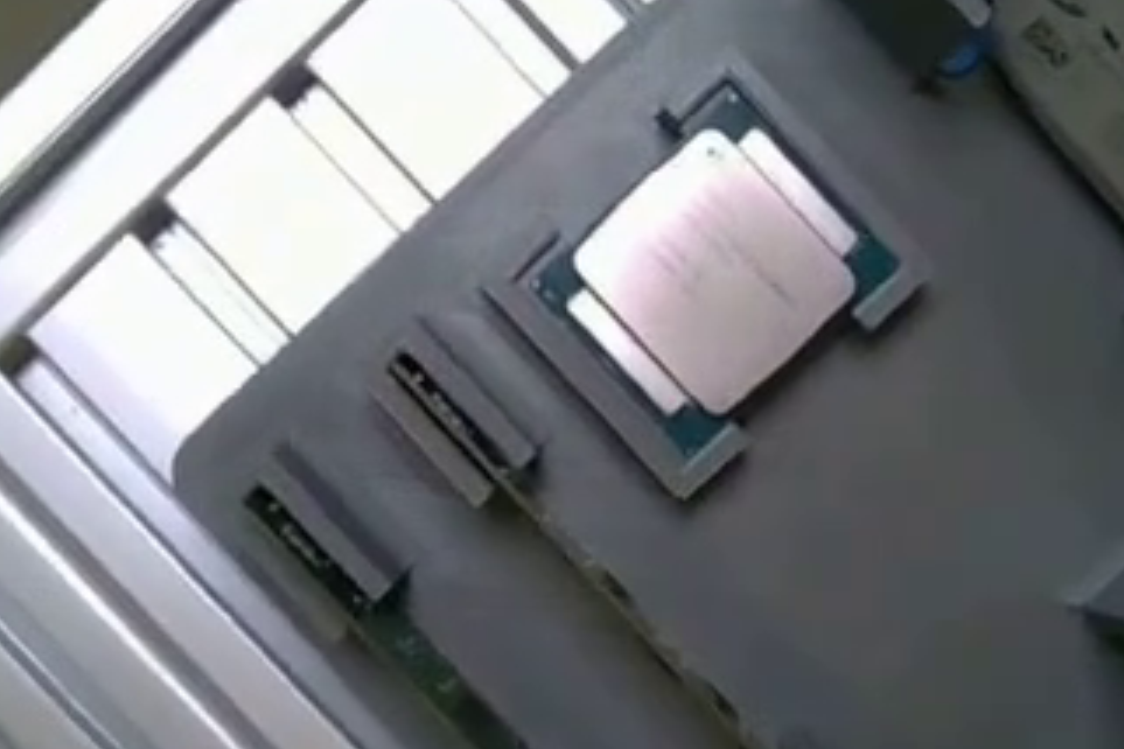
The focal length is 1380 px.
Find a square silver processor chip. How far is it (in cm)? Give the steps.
Pixel: (723, 281)
Edges: (625, 197), (790, 363)
Size in the image = sqrt((790 - 625)^2 + (363 - 197)^2) = 234 px
True size: about 4.4 cm
Depth = focal length * true size / size in the image = 1380 * 4.4 / 234 = 25.9 cm
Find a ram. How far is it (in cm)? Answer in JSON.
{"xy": [495, 733], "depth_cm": 26.5}
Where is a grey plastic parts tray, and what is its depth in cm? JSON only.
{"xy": [1041, 474], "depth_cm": 27.0}
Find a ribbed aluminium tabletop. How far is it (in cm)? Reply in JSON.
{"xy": [99, 617], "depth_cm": 28.7}
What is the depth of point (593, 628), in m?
0.275
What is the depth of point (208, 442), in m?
0.278
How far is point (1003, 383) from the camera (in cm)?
26.9
